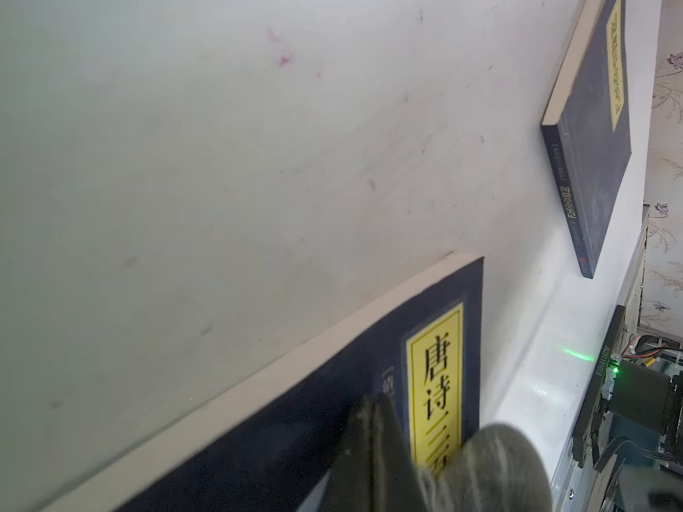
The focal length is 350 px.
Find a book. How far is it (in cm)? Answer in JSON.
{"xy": [586, 115], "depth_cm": 20.4}
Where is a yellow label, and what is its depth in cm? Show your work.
Position in the image: (435, 353)
Opposite edges: (432, 471), (435, 320)
Size in the image = sqrt((435 - 432)^2 + (471 - 320)^2) = 151 px
True size: about 5.5 cm
Distance from the camera = focal length * true size / size in the image = 350 * 5.5 / 151 = 12.7 cm
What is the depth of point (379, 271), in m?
0.101
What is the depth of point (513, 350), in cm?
20.1
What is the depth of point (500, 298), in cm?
17.4
